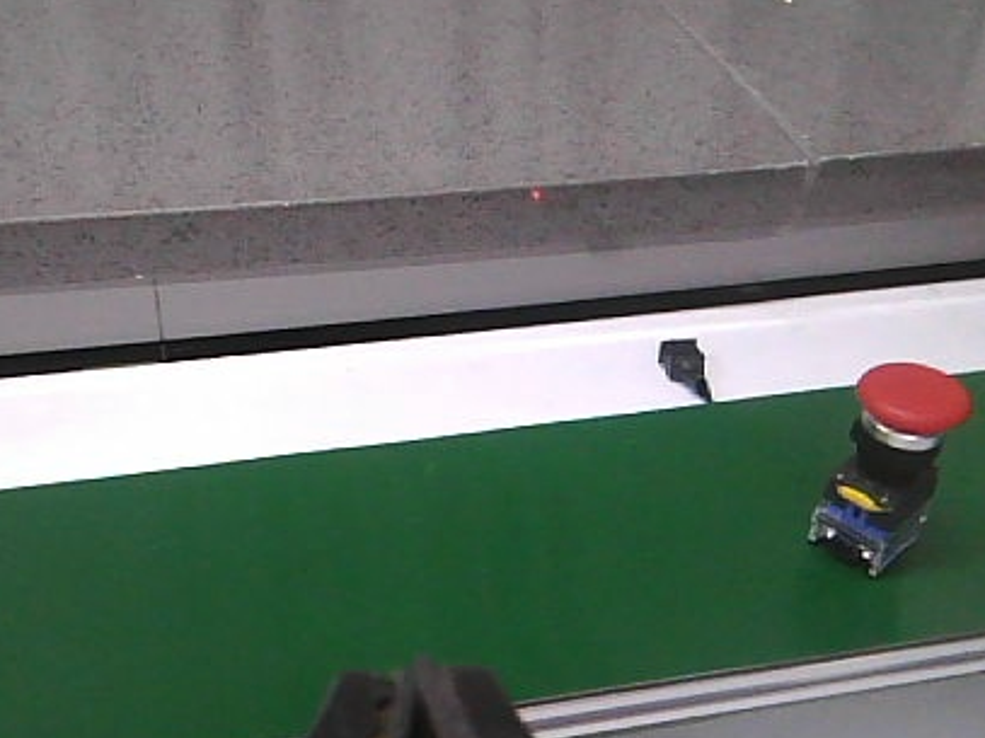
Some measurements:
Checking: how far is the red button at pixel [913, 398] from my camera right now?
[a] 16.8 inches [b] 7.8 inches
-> a
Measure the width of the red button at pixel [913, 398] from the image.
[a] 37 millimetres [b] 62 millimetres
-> a
